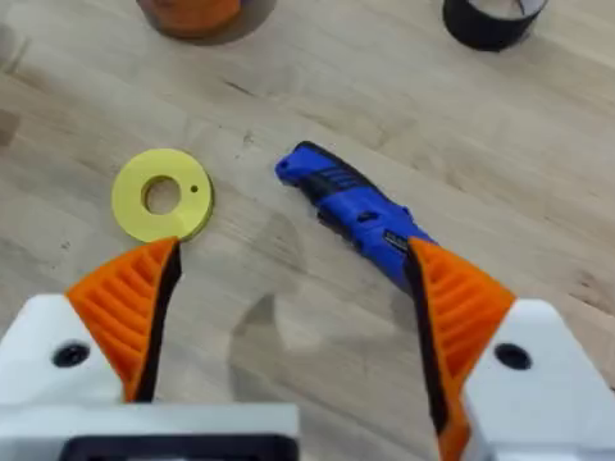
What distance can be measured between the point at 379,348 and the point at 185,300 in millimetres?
177

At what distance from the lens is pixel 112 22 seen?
1.526ft

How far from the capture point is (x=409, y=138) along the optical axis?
1.491 feet

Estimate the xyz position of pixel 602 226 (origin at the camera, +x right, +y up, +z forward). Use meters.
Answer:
(0.270, 0.004, 0.446)

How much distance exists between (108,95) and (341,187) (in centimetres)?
25.0

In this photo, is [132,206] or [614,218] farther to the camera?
[614,218]

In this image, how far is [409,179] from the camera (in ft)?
1.463

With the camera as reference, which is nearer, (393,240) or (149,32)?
(393,240)

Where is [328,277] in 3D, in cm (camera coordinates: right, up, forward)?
(1.9, -4.2, 42.4)

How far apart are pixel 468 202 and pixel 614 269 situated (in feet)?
0.460

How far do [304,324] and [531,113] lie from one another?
29.9 centimetres

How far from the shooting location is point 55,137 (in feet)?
1.437

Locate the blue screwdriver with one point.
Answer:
(358, 219)

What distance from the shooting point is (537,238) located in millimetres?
440

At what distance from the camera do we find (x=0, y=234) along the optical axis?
417 mm

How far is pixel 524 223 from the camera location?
44.3 centimetres

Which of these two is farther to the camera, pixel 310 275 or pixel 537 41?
pixel 537 41

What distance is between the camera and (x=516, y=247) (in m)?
0.438
